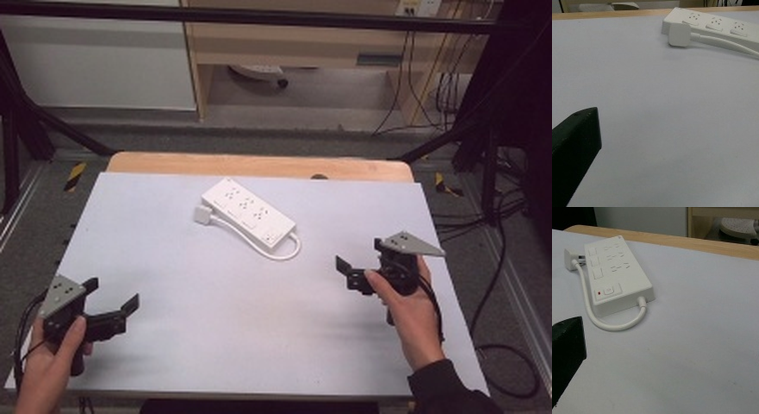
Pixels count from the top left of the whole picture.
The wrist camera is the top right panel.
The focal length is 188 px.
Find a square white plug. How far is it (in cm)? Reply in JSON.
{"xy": [679, 35], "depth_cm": 31.2}
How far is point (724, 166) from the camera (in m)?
0.173
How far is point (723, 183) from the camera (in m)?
0.162
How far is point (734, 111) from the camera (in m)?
0.225
